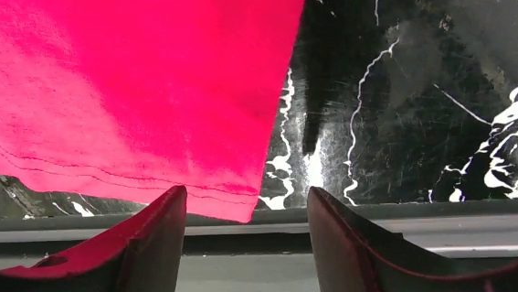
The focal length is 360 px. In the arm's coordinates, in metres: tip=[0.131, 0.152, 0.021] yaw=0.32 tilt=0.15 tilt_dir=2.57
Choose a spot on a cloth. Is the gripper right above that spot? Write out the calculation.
Cloth: pixel (121, 53)
Where the gripper would land: (249, 173)
Gap right in the image ≈ -0.042 m
Gap up in the image ≈ 0.057 m
Image right, in the arm's axes = (cos(yaw), sin(yaw)) = (cos(0.32), sin(0.32)) = (0.949, 0.315)
Image up, in the arm's axes = (-sin(yaw), cos(yaw)) = (-0.315, 0.949)
Move = gap right · image right + gap up · image up = -0.042 · (0.949, 0.315) + 0.057 · (-0.315, 0.949) = (-0.058, 0.041) m
Goal = tip + move = (0.131, 0.152) + (-0.058, 0.041) = (0.073, 0.193) m
Distance to move = √((-0.058)² + 0.041²) = 0.071 m
Lined up (within 0.02 m)? 0.071 ≥ 0.02, so no
